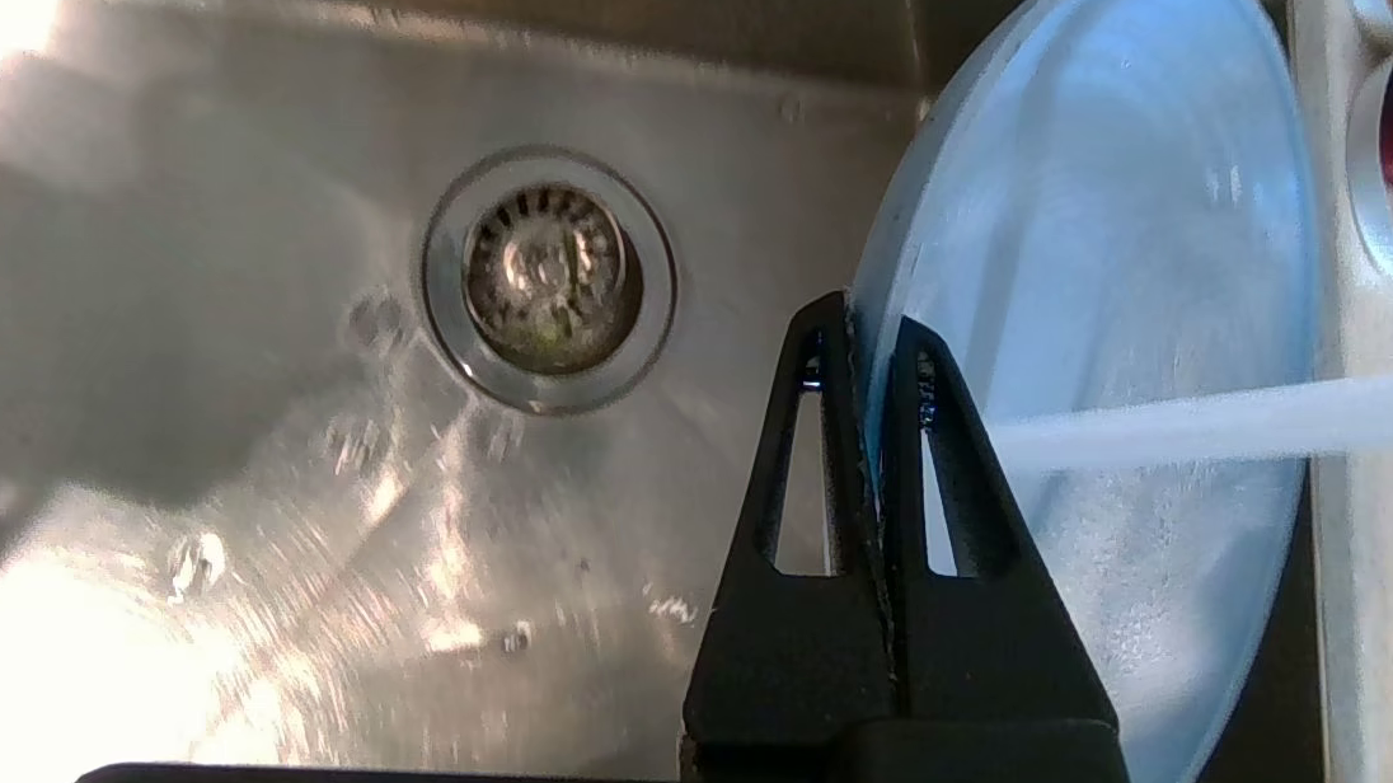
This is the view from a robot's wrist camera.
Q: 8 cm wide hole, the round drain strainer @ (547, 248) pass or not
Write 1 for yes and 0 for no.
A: 0
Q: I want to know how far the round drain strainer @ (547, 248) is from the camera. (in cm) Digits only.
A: 36.0
